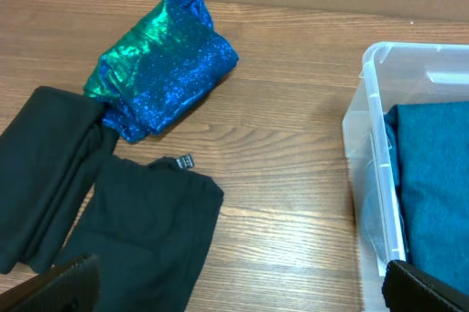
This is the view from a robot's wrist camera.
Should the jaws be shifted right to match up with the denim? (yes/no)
yes

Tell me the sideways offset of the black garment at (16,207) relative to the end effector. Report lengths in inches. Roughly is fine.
Estimate: 10 in left.

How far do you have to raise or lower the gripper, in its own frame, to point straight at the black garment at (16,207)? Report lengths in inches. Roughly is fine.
Move 5 in down.

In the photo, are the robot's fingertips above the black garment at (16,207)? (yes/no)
No.

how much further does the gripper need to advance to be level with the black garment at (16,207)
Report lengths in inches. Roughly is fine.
Something like 9 in.

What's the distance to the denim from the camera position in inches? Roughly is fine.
About 14 in.

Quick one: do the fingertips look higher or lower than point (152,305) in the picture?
In the picture, the fingertips appear higher than point (152,305).

